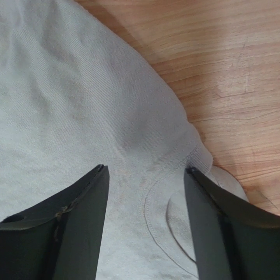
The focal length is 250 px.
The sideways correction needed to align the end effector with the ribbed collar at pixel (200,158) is 3.7 cm right.
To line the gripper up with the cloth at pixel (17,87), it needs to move 8.3 cm left.
